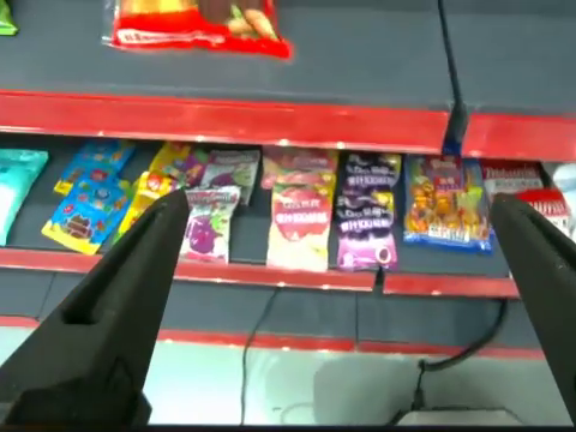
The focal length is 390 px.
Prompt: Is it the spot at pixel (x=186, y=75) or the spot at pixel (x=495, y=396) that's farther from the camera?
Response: The spot at pixel (x=495, y=396)

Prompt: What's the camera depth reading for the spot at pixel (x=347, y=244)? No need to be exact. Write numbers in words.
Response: Seven hundred twenty-six millimetres

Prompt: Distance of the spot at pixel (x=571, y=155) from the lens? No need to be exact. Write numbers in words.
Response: Three hundred fifty-nine millimetres

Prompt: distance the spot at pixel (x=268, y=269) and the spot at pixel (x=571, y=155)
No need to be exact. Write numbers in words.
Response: Five hundred seven millimetres

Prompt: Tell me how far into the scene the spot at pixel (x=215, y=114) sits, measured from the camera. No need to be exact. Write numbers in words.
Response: Three hundred seventy-five millimetres

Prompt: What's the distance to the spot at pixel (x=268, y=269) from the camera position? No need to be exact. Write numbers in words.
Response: Seven hundred thirty-two millimetres

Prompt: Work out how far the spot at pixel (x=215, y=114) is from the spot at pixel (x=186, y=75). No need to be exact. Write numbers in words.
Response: Forty-seven millimetres

